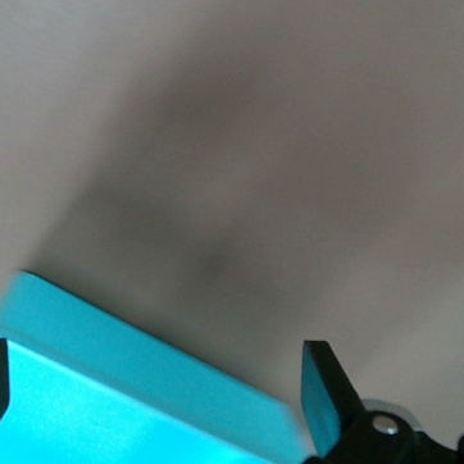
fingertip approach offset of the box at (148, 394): 7.0 inches
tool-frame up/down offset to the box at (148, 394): down: 4.7 inches
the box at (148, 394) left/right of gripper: left
